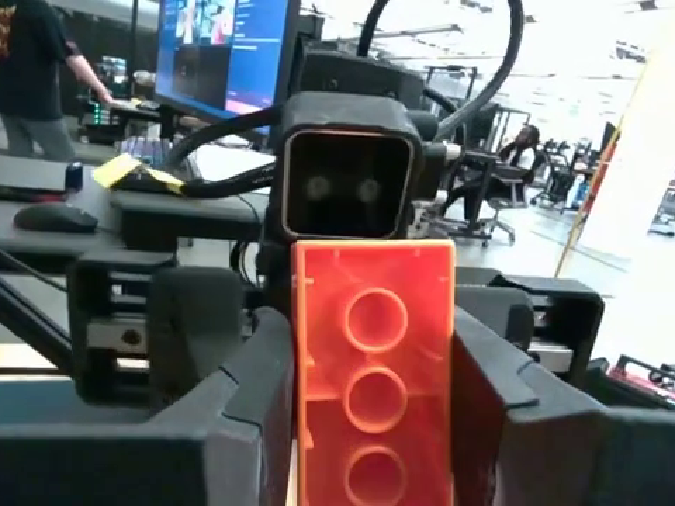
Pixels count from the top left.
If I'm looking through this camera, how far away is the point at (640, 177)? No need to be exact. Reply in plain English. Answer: 4.5 m, roughly.
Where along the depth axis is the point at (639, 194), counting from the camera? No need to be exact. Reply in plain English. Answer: 4.6 m from the camera.
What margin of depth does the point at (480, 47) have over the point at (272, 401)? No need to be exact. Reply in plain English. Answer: About 4.2 m further away.
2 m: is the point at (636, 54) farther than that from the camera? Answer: Yes.
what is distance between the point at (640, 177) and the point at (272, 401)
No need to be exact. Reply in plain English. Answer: The distance is about 5.4 m.
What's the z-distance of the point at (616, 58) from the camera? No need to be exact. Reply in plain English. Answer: About 4.5 m.
